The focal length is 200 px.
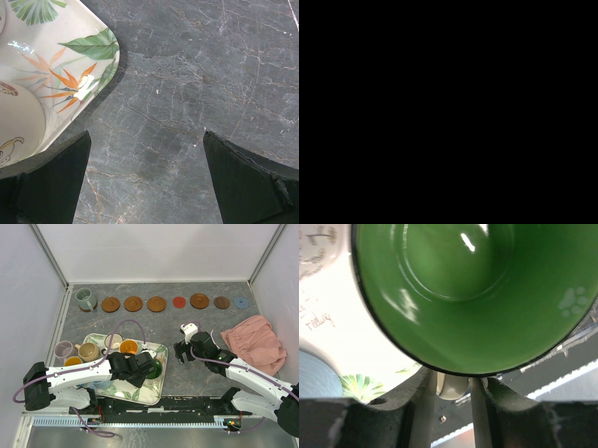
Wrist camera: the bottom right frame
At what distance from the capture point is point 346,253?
169 millimetres

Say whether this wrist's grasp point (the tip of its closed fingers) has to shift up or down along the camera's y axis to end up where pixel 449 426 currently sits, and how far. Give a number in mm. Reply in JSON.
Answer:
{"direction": "down", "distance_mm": 113}

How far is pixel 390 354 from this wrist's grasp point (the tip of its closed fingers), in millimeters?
98

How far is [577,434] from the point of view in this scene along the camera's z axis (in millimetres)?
30

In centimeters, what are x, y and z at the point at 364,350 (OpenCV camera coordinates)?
(-8.8, 1.5, 21.6)

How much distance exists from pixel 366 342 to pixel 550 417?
0.21 m

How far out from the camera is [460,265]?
12.5 cm

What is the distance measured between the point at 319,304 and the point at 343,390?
10.8 centimetres

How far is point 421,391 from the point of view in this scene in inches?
3.42

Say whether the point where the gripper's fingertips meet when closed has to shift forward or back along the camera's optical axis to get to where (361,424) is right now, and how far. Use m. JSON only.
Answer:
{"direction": "back", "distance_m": 0.111}

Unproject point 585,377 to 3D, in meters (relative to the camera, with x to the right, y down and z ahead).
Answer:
(0.185, 0.056, 0.264)

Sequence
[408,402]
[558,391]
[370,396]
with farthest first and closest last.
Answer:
[558,391], [370,396], [408,402]

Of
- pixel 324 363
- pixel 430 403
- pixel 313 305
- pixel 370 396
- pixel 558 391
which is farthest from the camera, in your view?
pixel 558 391

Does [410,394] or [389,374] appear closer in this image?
[410,394]

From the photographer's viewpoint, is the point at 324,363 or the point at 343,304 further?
the point at 324,363

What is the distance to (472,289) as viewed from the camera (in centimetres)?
12.5

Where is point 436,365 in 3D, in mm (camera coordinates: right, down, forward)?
(-5, 12, 83)

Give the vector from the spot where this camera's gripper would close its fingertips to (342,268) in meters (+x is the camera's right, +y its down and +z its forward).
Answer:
(-0.093, -0.077, 0.025)

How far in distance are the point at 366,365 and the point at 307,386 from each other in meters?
0.06

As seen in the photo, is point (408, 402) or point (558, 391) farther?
point (558, 391)

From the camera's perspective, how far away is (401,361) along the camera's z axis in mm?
226

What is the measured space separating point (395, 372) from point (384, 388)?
29mm

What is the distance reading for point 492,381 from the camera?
9.7 cm

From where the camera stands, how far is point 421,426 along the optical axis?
8.0 centimetres

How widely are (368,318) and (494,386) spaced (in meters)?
0.15

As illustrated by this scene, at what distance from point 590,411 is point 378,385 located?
0.787 ft

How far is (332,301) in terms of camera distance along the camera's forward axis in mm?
188
